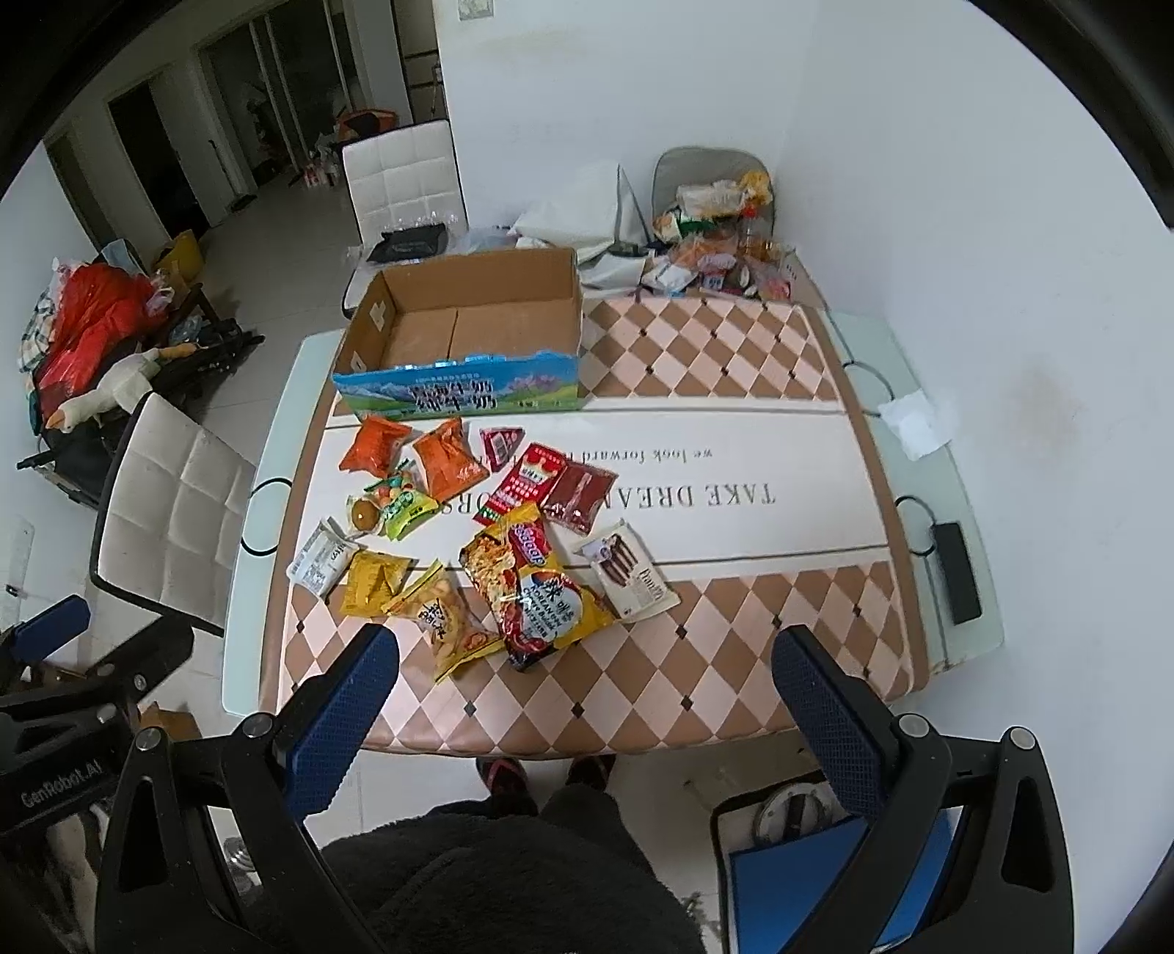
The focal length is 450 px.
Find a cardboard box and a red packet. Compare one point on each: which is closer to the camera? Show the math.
Cardboard box: at (483, 332), depth ≈ 69.3 cm
Red packet: at (536, 472), depth ≈ 57.7 cm
Depths: 57.7 < 69.3
Closer to the camera: red packet
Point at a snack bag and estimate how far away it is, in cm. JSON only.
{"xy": [544, 610], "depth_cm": 47.0}
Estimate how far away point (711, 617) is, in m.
0.500
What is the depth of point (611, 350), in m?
0.678
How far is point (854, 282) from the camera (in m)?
0.836
